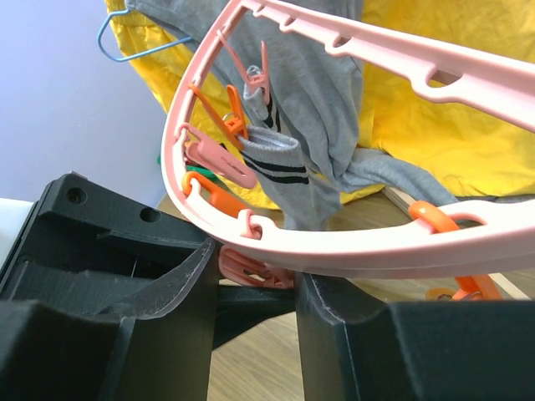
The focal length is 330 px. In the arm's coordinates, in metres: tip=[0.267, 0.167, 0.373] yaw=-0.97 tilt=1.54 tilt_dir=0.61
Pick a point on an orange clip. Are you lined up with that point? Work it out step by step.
Orange clip: pixel (221, 200)
Going straight down, the gripper lands at: (256, 245)
Error right in the image ~ -0.009 m
Error up in the image ~ 0.018 m
Image right, in the arm's axes = (cos(yaw), sin(yaw)) = (cos(-0.97), sin(-0.97)) = (0.565, -0.825)
Image up, in the arm's axes = (-sin(yaw), cos(yaw)) = (0.825, 0.565)
Move = error right * image right + error up * image up = -0.009 * (0.565, -0.825) + 0.018 * (0.825, 0.565) = (0.010, 0.018) m
Target = tip + move = (0.267, 0.167) + (0.010, 0.018) = (0.277, 0.185) m
Distance to move = sqrt(0.010**2 + 0.018**2) = 0.021 m
Lined up (within 0.02 m)? 0.021 >= 0.02, so no
